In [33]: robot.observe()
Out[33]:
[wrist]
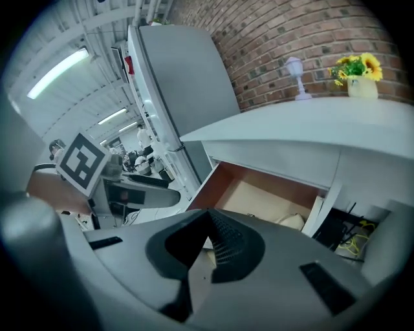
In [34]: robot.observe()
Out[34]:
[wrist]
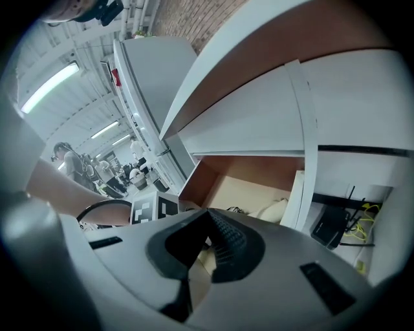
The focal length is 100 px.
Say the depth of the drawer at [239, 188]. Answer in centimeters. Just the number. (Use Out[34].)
27.8
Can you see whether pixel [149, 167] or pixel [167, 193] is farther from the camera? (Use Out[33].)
pixel [149, 167]
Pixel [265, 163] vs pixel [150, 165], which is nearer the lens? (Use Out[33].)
pixel [265, 163]
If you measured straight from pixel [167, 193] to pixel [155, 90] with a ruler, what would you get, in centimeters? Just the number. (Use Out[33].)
47.9
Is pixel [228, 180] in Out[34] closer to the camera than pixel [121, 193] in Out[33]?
no
